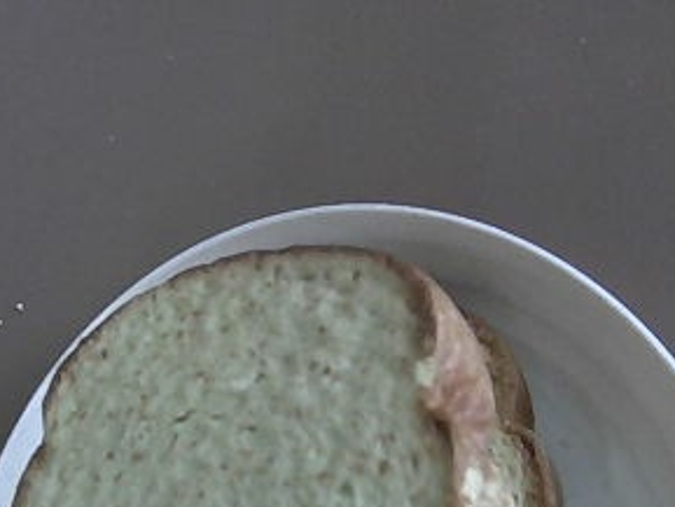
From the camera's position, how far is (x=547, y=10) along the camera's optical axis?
0.977 feet

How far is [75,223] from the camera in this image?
34.3 cm

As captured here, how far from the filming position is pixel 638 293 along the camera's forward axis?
26.4cm

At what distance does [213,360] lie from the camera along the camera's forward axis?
0.181 meters

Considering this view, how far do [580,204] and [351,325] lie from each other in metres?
0.122

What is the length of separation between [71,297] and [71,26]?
3.85 inches

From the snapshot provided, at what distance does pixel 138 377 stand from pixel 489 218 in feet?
0.418

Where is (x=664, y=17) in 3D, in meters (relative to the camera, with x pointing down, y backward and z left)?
(-0.060, -0.283, -0.083)

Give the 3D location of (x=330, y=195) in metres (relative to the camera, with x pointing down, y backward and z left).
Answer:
(-0.016, -0.308, 0.002)

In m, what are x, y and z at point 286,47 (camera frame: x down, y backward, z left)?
(-0.062, -0.330, 0.016)

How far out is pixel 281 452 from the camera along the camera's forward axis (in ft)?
0.551

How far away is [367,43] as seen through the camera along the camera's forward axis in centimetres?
31.8

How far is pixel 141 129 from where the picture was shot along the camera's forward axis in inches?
13.54

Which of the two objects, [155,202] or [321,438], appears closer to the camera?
[321,438]

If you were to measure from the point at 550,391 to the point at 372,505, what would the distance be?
0.112 meters

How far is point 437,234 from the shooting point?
0.861 feet

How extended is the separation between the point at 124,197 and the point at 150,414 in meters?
0.166

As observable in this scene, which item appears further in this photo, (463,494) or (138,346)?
(138,346)

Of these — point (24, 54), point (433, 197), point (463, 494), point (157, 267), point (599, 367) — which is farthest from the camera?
point (24, 54)

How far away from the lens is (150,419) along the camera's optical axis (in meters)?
0.182

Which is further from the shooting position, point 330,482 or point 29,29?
point 29,29

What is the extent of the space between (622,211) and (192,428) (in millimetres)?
140

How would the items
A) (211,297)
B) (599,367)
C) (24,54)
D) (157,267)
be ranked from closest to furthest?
(211,297), (599,367), (157,267), (24,54)
